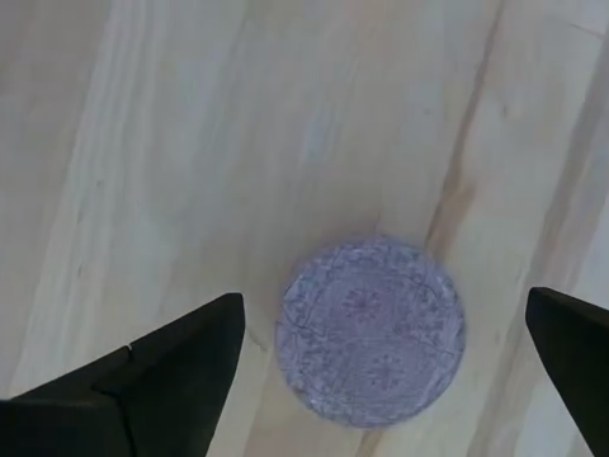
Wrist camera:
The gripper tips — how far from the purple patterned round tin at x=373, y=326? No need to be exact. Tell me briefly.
I'd put it at 2 centimeters.
